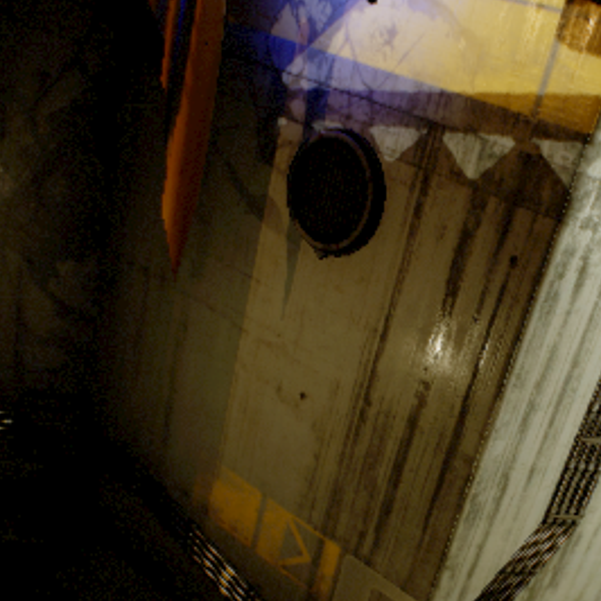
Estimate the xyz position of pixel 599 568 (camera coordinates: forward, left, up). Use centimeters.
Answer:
(502, -229, -205)

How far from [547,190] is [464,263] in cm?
70

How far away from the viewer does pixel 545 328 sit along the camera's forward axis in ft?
14.0

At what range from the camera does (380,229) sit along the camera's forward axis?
501 cm

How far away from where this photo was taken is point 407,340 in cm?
488

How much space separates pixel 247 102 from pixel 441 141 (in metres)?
1.74

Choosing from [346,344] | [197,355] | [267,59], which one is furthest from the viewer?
[197,355]

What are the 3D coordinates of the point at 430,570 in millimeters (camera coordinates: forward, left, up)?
(4825, -902, -1904)

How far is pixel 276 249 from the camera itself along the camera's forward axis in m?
5.70

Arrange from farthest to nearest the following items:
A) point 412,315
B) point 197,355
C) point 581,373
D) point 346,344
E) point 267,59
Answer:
point 197,355 > point 267,59 > point 346,344 > point 412,315 > point 581,373

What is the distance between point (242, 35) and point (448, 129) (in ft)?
6.32

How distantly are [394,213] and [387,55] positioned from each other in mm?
965

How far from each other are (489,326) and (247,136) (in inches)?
96.4

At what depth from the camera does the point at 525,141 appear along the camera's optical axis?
424 centimetres

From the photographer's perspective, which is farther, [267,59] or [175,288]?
[175,288]

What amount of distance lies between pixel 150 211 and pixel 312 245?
6.35ft

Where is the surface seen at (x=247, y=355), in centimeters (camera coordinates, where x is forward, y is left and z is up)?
(600, 38, -47)

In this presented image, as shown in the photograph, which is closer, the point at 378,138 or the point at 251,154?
the point at 378,138

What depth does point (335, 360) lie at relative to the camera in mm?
5352

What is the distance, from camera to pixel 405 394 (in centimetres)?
492

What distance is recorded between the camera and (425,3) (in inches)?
185

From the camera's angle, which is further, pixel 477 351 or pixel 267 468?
pixel 267 468

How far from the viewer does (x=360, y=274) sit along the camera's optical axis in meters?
5.15
